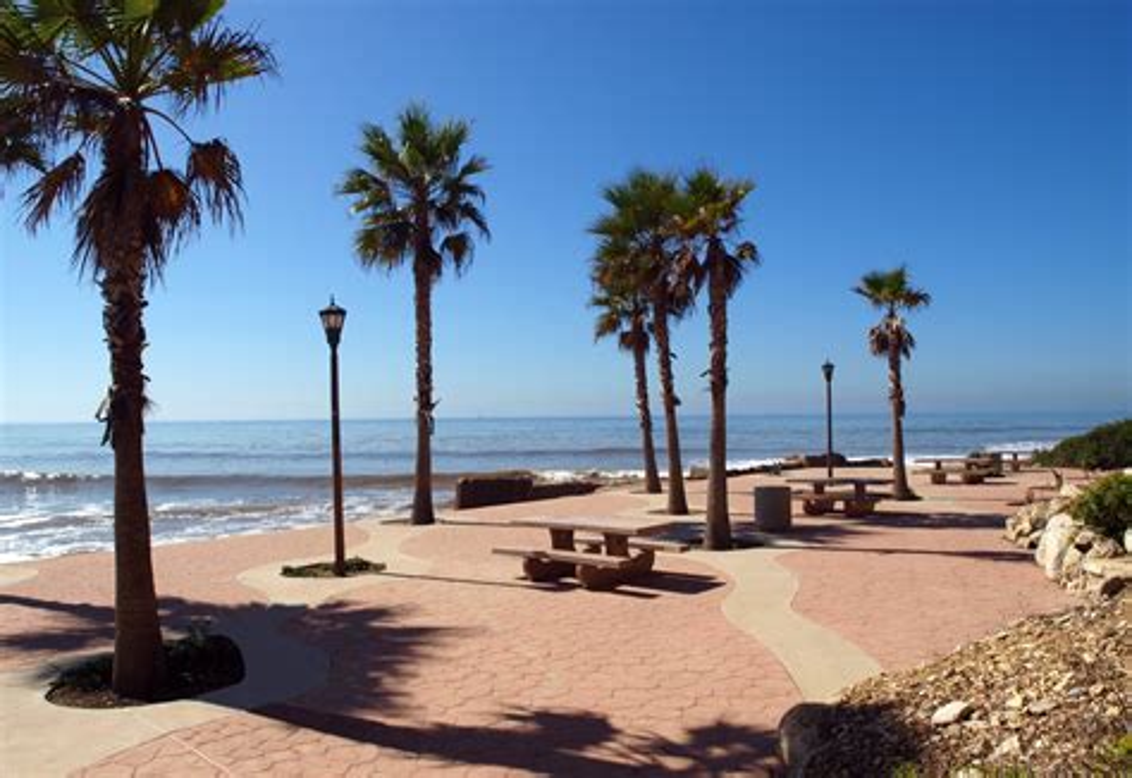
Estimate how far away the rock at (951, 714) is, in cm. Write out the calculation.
Edge pixels: (930, 720), (972, 706)
Real span ≈ 23.5 cm
Apparent span = √((972 − 930)² + (720 − 706)²) = 44 px
Focal length ≈ 860 px
Depth = focal length × real span / apparent span = 860 × 23.5 / 44 = 459.3 cm
